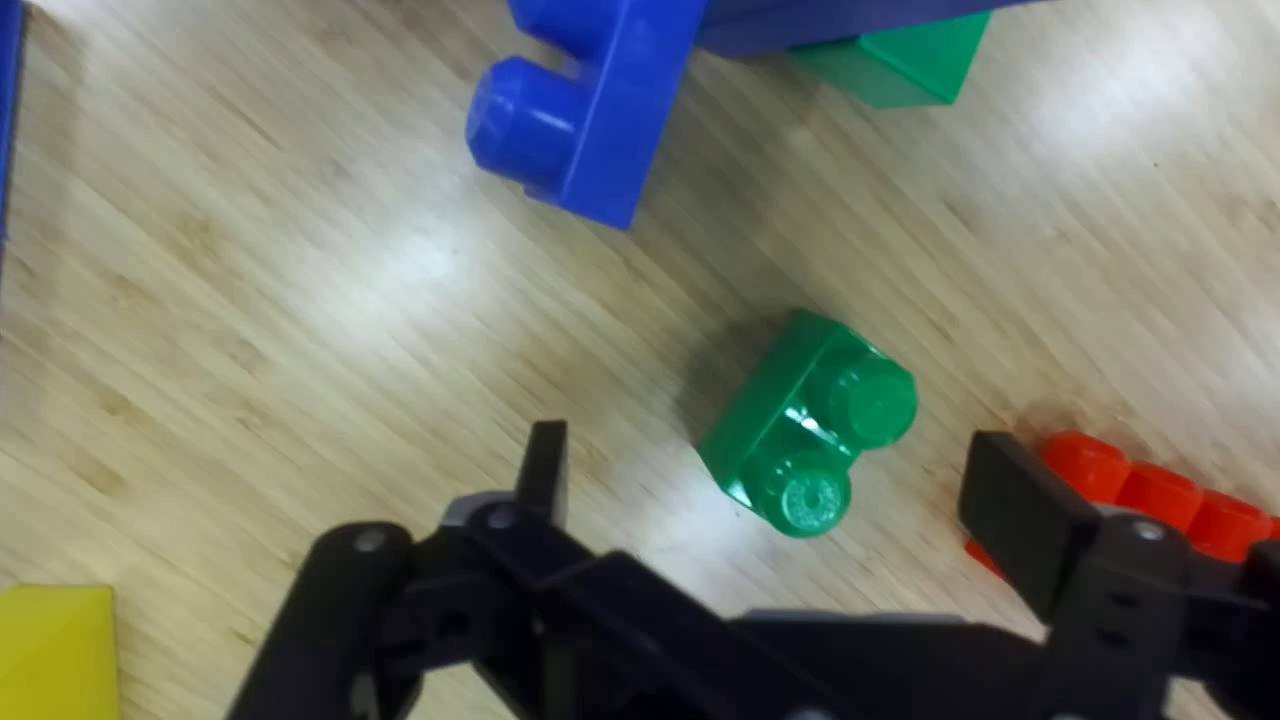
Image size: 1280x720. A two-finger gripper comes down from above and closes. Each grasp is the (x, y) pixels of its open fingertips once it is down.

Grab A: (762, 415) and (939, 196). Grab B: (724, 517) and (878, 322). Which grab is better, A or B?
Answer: B

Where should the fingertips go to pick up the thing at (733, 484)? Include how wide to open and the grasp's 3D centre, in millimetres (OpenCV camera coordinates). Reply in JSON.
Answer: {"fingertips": [[738, 380], [865, 461]], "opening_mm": 51, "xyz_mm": [52, 18, 234]}

